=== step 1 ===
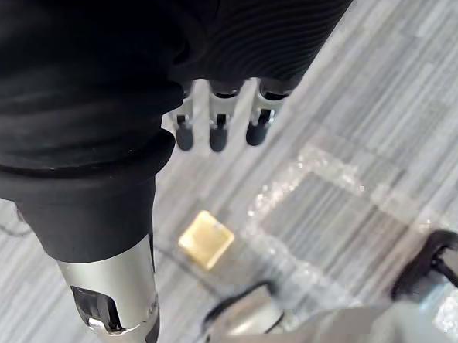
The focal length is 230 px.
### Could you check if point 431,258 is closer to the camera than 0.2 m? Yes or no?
No.

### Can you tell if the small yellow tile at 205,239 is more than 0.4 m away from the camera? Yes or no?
Yes.

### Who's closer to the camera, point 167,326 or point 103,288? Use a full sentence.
Of point 167,326 and point 103,288, the camera is closer to point 103,288.

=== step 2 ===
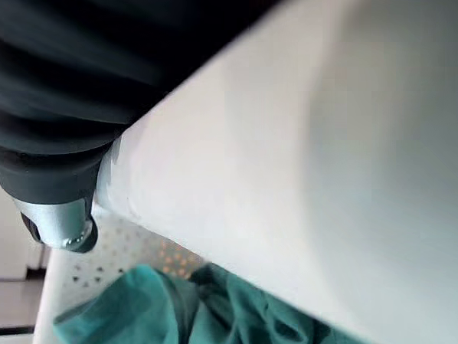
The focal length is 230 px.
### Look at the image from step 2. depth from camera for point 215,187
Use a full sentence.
From the lens, point 215,187 is about 0.050 m away.

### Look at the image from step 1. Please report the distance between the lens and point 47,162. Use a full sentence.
Point 47,162 appears at a camera distance of 0.048 m.

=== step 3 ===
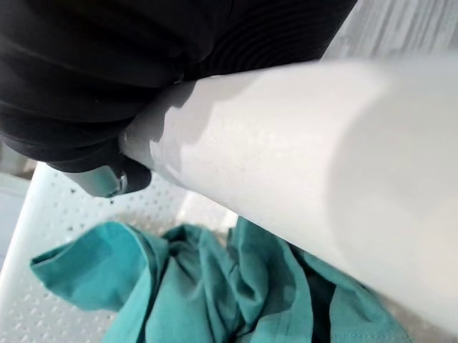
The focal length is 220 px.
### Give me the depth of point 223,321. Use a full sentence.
The camera is separated from point 223,321 by 0.127 m.

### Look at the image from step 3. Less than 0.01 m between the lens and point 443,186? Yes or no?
No.

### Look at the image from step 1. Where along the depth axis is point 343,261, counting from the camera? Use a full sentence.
The distance between the lens and point 343,261 is 0.545 m.

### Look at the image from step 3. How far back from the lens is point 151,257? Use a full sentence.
Relative to the camera, point 151,257 sits at a depth of 0.162 m.

